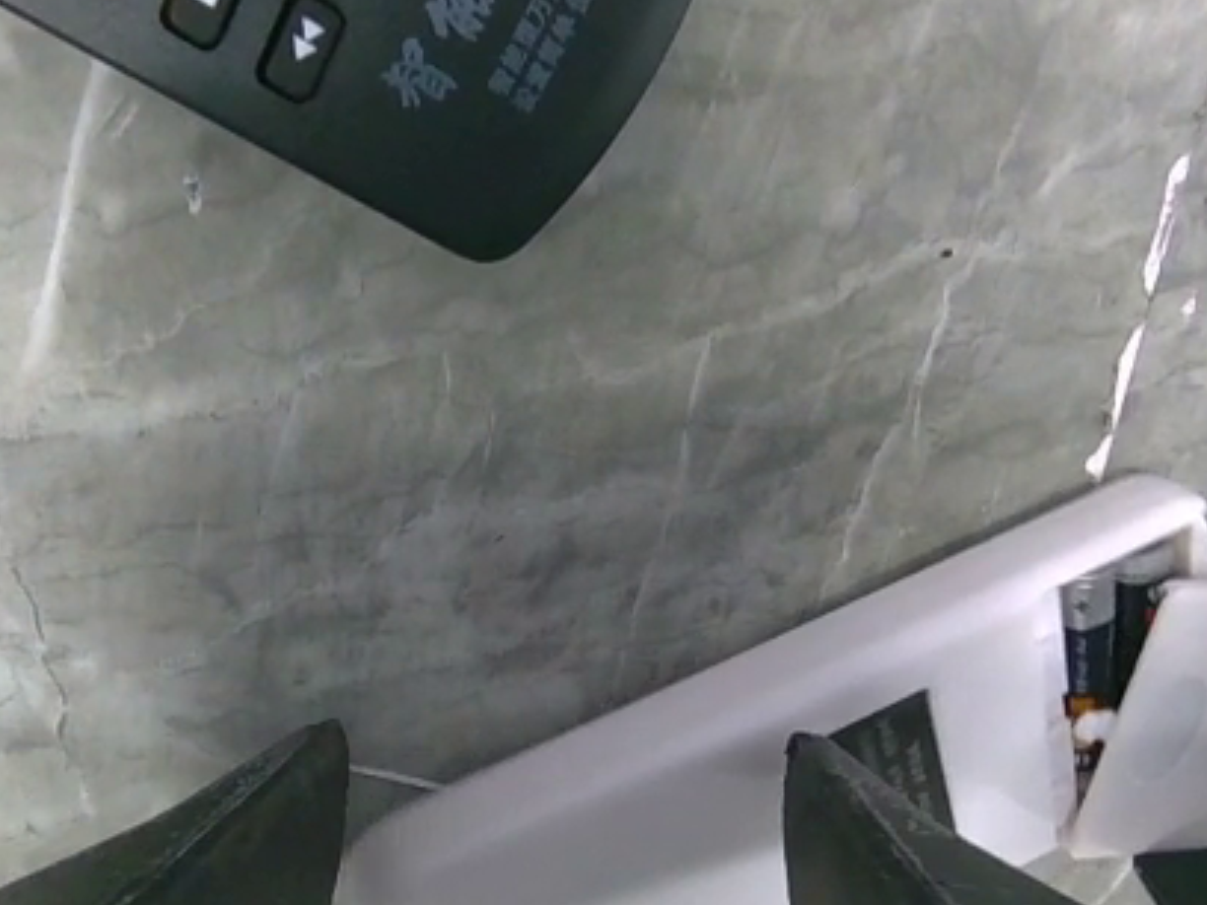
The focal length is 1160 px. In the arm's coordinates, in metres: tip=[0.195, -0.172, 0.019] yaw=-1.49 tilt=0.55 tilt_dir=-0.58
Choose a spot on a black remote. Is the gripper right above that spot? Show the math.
Black remote: pixel (439, 54)
Where the gripper would land: (551, 736)
Gap right in the image ≈ -0.014 m
Gap up in the image ≈ 0.081 m
Image right, in the arm's axes = (cos(yaw), sin(yaw)) = (cos(-1.49), sin(-1.49)) = (0.081, -0.997)
Image up, in the arm's axes = (-sin(yaw), cos(yaw)) = (0.997, 0.081)
Move = gap right × image right + gap up × image up = -0.014 × (0.081, -0.997) + 0.081 × (0.997, 0.081) = (0.080, 0.021) m
Target = tip + move = (0.195, -0.172) + (0.080, 0.021) = (0.275, -0.151) m
Distance to move = √(0.080² + 0.021²) = 0.083 m
Lined up (within 0.02 m)? 0.083 ≥ 0.02, so no
